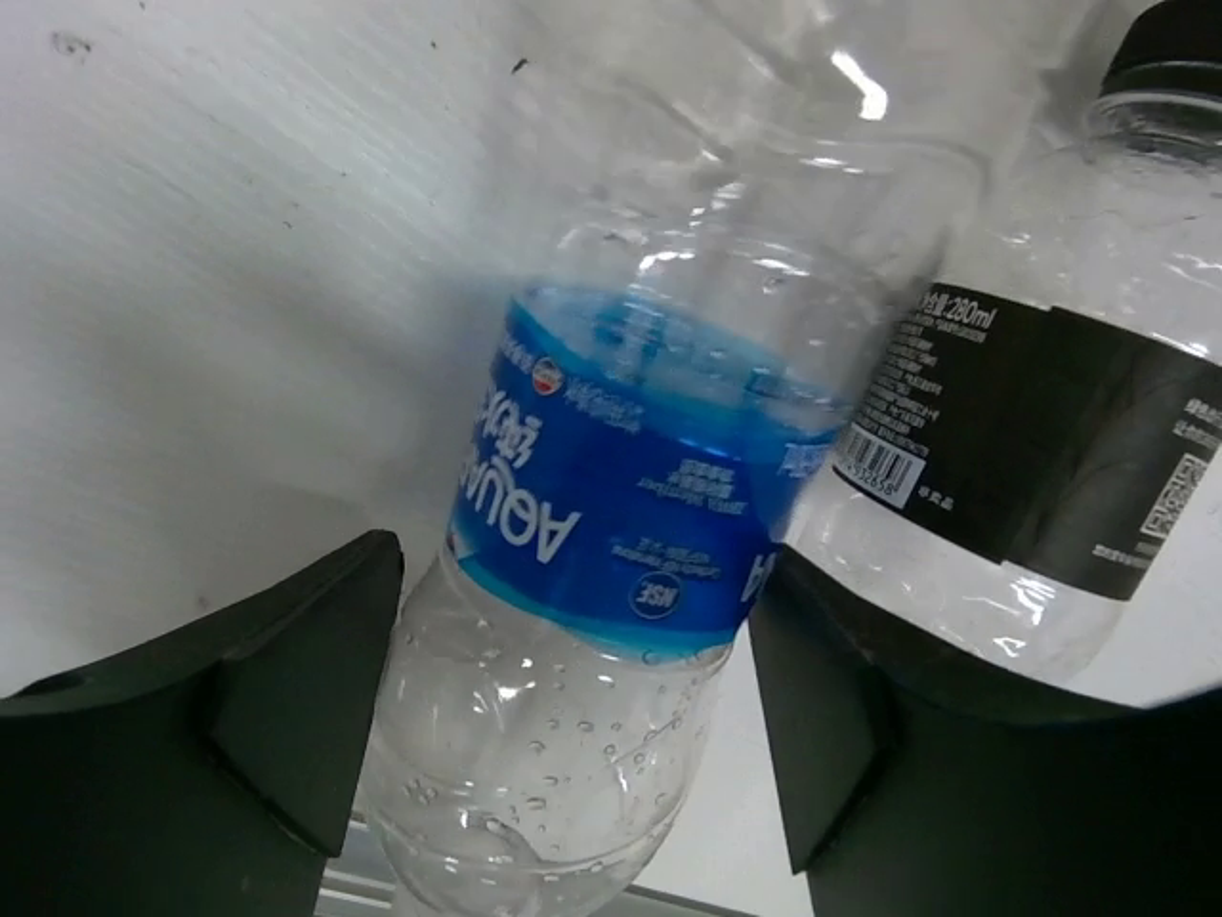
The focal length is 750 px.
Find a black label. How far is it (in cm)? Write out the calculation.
Position in the image: (1041, 438)
Opposite edges: (981, 556), (1084, 317)
Apparent span = sqrt((1084 - 981)^2 + (556 - 317)^2) = 260 px
True span: about 4.3 cm
Distance from the camera = focal length * true span / apparent span = 750 * 4.3 / 260 = 12.4 cm
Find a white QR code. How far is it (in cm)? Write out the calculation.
Position in the image: (1190, 469)
Opposite edges: (1152, 535), (1197, 457)
Apparent span = sqrt((1197 - 1152)^2 + (535 - 457)^2) = 90 px
True span: about 1.5 cm
Distance from the camera = focal length * true span / apparent span = 750 * 1.5 / 90 = 12.5 cm
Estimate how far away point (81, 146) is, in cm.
11.9
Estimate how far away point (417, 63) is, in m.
0.125
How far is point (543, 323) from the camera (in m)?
0.111
